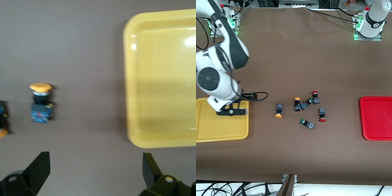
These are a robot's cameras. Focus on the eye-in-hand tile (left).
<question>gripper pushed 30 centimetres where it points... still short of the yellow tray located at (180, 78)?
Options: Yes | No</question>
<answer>No</answer>
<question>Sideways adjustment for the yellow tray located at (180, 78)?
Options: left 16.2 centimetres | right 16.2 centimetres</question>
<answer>right 16.2 centimetres</answer>
